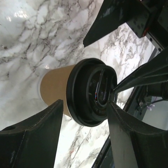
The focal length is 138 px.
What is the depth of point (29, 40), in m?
0.208
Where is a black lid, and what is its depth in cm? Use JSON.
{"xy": [89, 92], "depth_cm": 15.1}
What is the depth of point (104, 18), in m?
0.189
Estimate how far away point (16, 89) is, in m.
0.198
